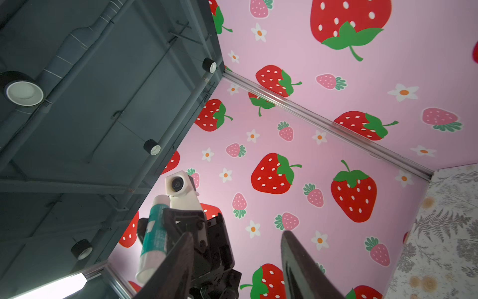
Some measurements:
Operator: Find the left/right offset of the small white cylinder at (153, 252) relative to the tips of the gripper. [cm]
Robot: Left: 6.4 cm.
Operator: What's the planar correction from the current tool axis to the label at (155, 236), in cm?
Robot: Left: 6.8 cm, down: 3.6 cm.
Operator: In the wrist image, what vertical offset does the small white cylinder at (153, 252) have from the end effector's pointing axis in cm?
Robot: Down: 3.8 cm.
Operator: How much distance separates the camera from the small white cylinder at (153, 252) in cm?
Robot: Around 12.9 cm.
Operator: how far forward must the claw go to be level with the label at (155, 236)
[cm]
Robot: Around 3.0 cm.
